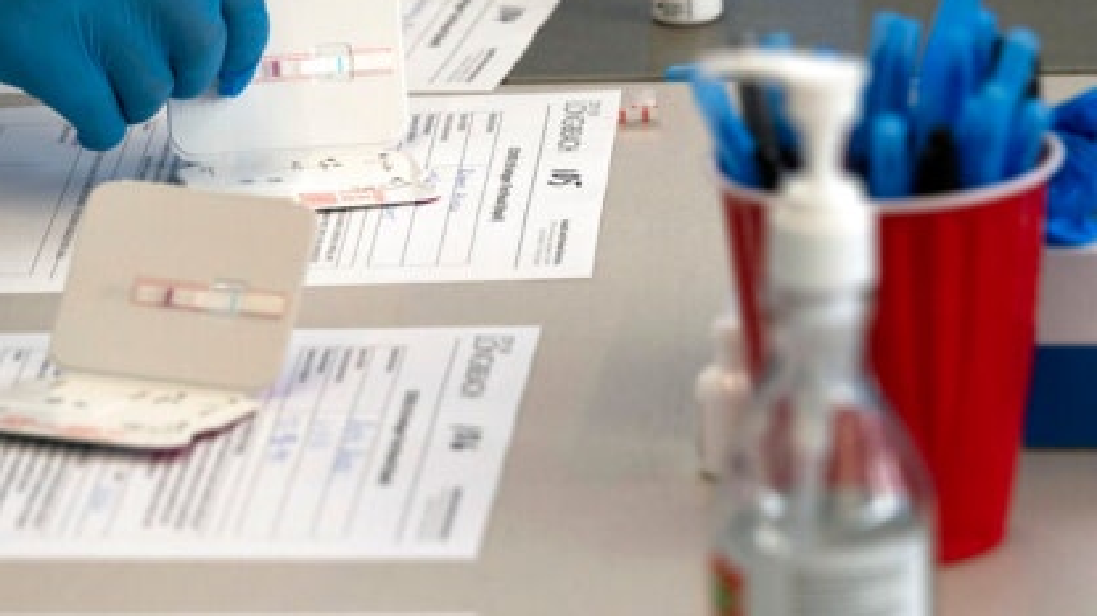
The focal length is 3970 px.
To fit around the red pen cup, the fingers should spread 9.6 cm.
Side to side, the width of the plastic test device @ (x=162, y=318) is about 7.7 cm.
